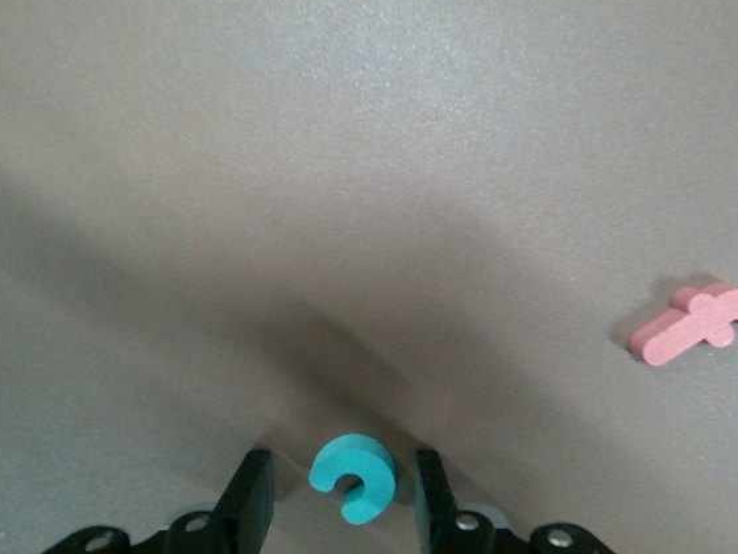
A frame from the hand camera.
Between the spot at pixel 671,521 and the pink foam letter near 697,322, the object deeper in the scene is the spot at pixel 671,521.
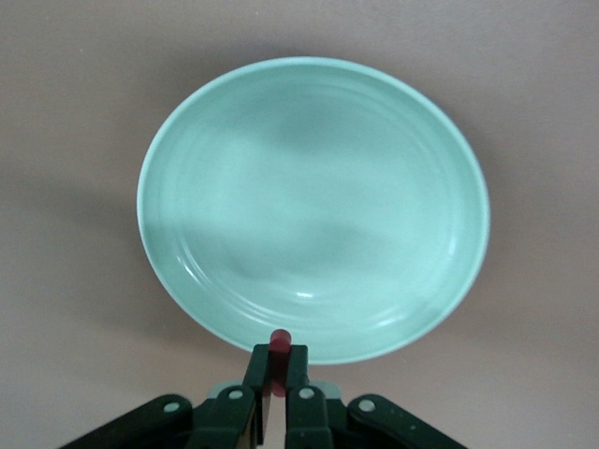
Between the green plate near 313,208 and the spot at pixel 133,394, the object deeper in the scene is the spot at pixel 133,394.
